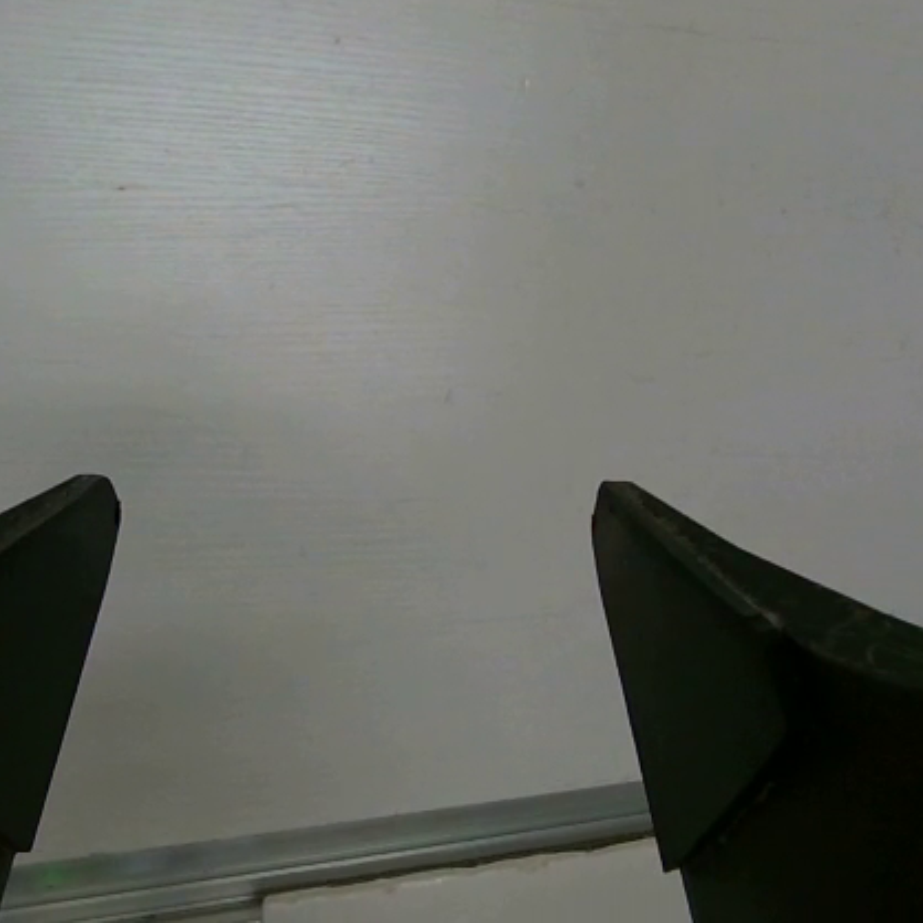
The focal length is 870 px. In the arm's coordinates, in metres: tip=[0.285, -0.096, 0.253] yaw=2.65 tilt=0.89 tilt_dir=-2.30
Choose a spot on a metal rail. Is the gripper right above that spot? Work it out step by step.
Metal rail: at (204, 879)
Spot straight below the gripper: (220, 425)
Error right in the image ≈ -0.008 m
Error up in the image ≈ -0.210 m
Image right, in the arm's axes = (cos(yaw), sin(yaw)) = (cos(2.65), sin(2.65)) = (-0.882, 0.472)
Image up, in the arm's axes = (-sin(yaw), cos(yaw)) = (-0.472, -0.882)
Move = error right * image right + error up * image up = -0.008 * (-0.882, 0.472) + (-0.210) * (-0.472, -0.882) = (0.106, 0.181) m
New position = tip + move = (0.285, -0.096) + (0.106, 0.181) = (0.391, 0.085) m
Length of the move = sqrt(0.106^2 + 0.181^2) = 0.210 m
Lined up (within 0.02 m)? 0.210 >= 0.02, so no
